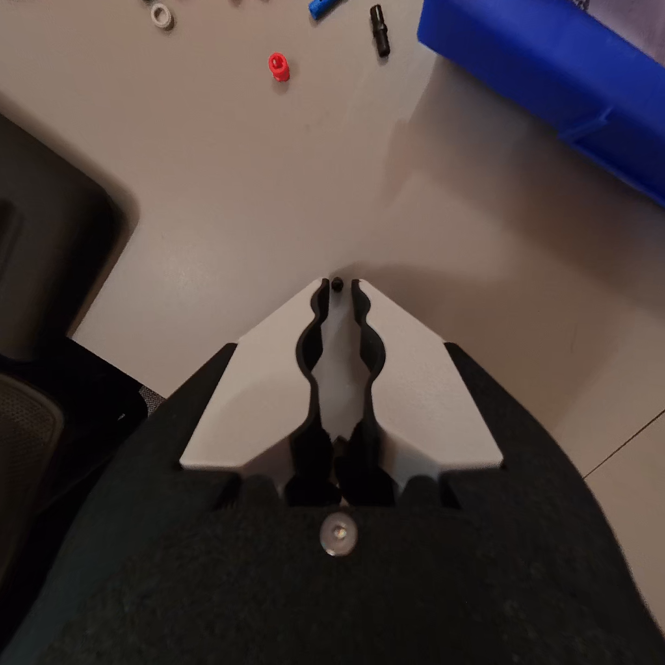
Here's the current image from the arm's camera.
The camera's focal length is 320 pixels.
**Question:** How much farther away does the small black pin seen at (337, 284) sit than the spot at (506, 451) in centimetres? A rough figure will do. Tell me briefly.
**Answer:** My estimate is 9 cm.

**Question:** Camera distance of the spot at (305, 384) in centimetres? A rough figure will do. Tell me briefly.
**Answer:** 8 cm from the camera.

**Question:** If I'm looking through this camera, how far away is the spot at (468, 450) in centimetres? A rough figure will do. Tell me briefly.
**Answer:** I'd say 7 cm.

**Question:** Who is nearer to the camera, the spot at (575, 111) or the spot at (9, 125)? Tell me briefly.
**Answer:** It's the spot at (575, 111).

**Question:** Work out how far the spot at (116, 7) is from the camera's viewpoint. (in centimetres) A rough figure will do. Tell me briefly.
**Answer:** That's 13 cm.

